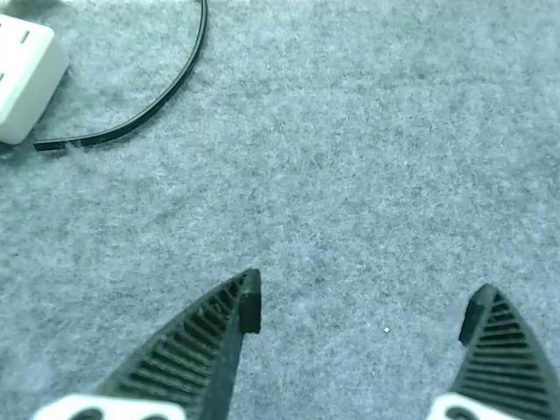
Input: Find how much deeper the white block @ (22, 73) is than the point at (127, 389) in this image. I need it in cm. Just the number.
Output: 7.4
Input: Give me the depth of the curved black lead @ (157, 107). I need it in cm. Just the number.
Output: 17.6
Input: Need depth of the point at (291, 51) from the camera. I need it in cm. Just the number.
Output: 20.0
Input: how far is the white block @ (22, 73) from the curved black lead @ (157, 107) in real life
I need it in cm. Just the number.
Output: 5.1
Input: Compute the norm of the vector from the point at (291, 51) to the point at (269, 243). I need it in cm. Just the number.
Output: 10.1
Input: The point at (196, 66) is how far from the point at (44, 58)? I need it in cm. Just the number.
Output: 6.2
